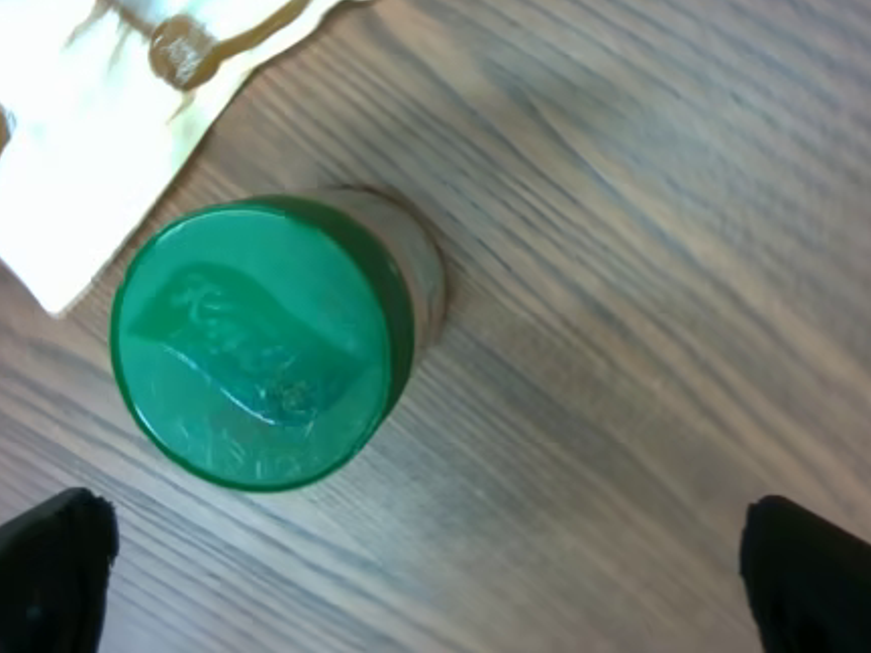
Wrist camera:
gripper tip distance to the bag at column 35, row 53 = 18.7 cm.
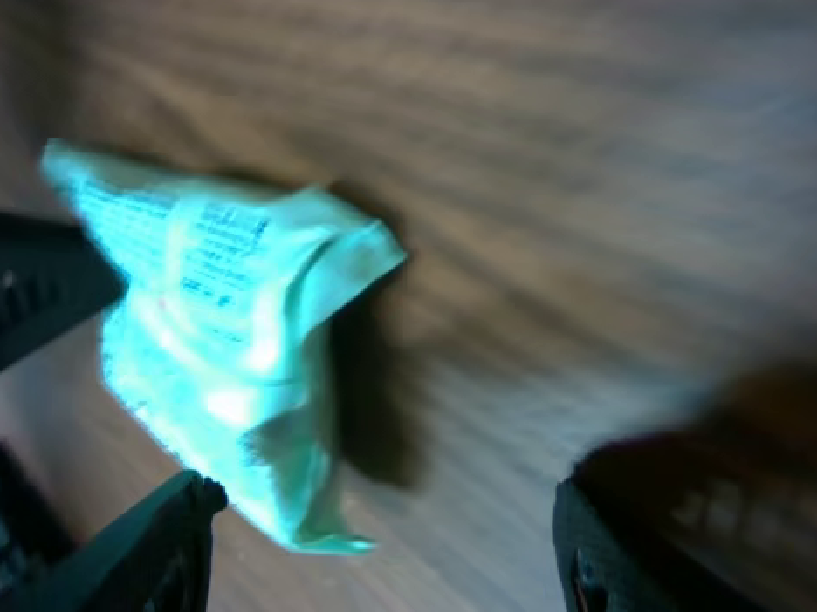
gripper tip distance to the bag at column 241, row 260 = 5.0 cm.
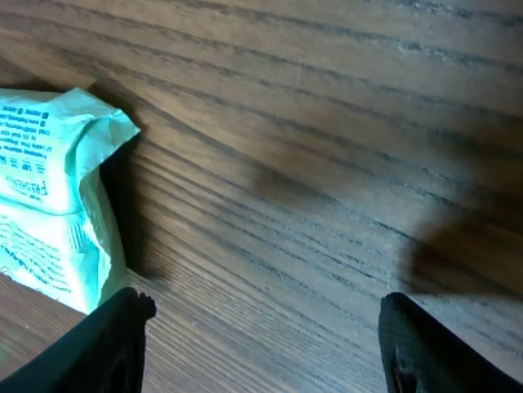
gripper tip distance to the bag at column 20, row 145 = 8.0 cm.
